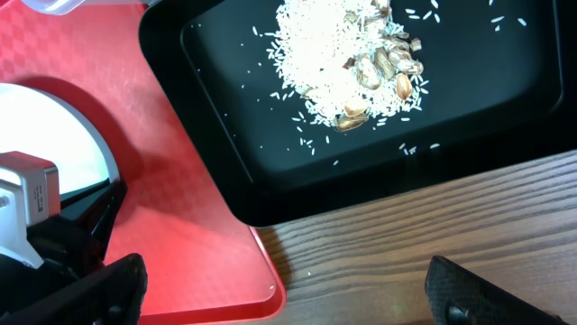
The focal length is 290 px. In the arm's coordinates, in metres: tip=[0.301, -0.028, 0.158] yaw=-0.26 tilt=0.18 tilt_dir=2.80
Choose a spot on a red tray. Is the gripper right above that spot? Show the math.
Red tray: pixel (70, 55)
Where the gripper would land: (322, 125)
Offset right in the image ≈ -0.232 m
Offset up in the image ≈ 0.053 m
Image right, in the arm's axes = (cos(yaw), sin(yaw)) = (cos(-0.26), sin(-0.26)) = (0.966, -0.257)
Image up, in the arm's axes = (-sin(yaw), cos(yaw)) = (0.257, 0.966)
Move = offset right · image right + offset up · image up = -0.232 · (0.966, -0.257) + 0.053 · (0.257, 0.966) = (-0.210, 0.111) m
New position = tip + move = (0.301, -0.028) + (-0.210, 0.111) = (0.091, 0.083) m
Distance to move = √((-0.210)² + 0.111²) = 0.238 m
Lined up (within 0.02 m)? 0.238 ≥ 0.02, so no
